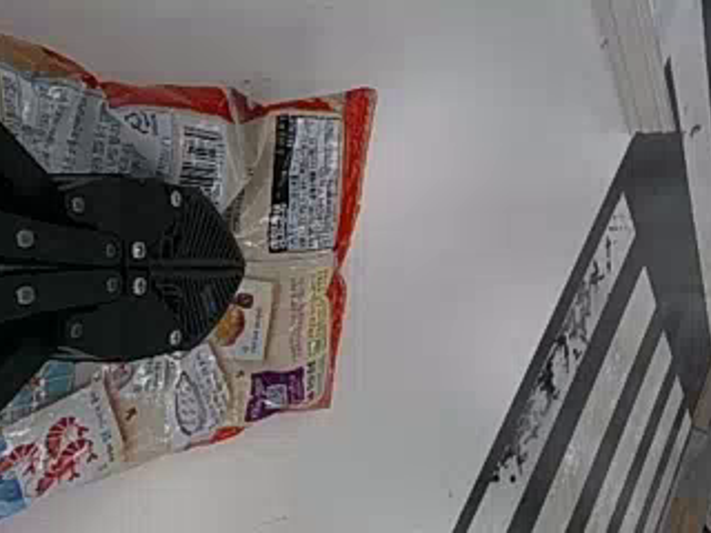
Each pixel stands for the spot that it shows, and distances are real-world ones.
How much is the distance from pixel (536, 365) to pixel (336, 336)? about 211.3 centimetres
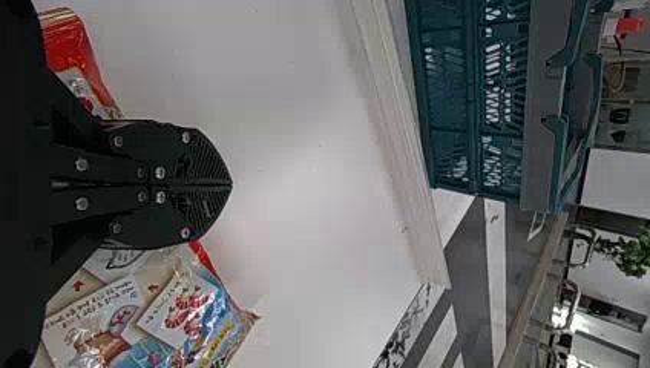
How much is the distance from pixel (476, 272) to pixel (388, 264)? about 337.0 centimetres
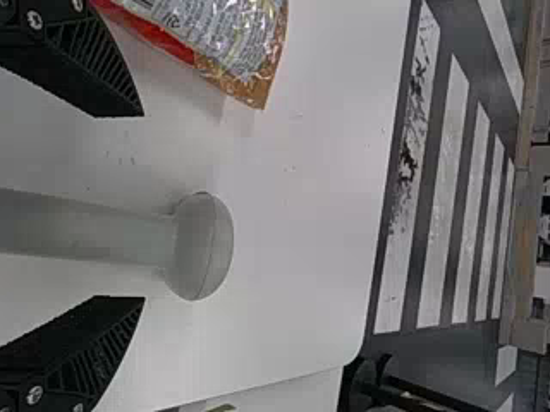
How much is the distance from pixel (451, 222) to pixel (311, 302)? about 322.8 centimetres
